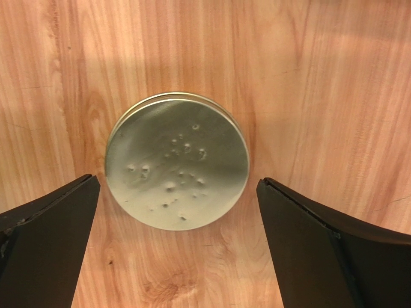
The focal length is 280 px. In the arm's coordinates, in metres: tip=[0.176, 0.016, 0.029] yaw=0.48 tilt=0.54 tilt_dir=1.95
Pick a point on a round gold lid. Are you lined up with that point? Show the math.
Round gold lid: at (177, 160)
Going straight down, the gripper lands at: (175, 176)
Error right in the image ≈ 0.001 m
Error up in the image ≈ 0.010 m
Image right, in the arm's axes = (cos(yaw), sin(yaw)) = (cos(0.48), sin(0.48)) = (0.887, 0.462)
Image up, in the arm's axes = (-sin(yaw), cos(yaw)) = (-0.462, 0.887)
Move = error right · image right + error up · image up = 0.001 · (0.887, 0.462) + 0.010 · (-0.462, 0.887) = (-0.004, 0.009) m
Target = tip + move = (0.176, 0.016) + (-0.004, 0.009) = (0.172, 0.025) m
Distance to move = √((-0.004)² + 0.009²) = 0.010 m
Lined up (within 0.02 m)? 0.010 < 0.02, so yes
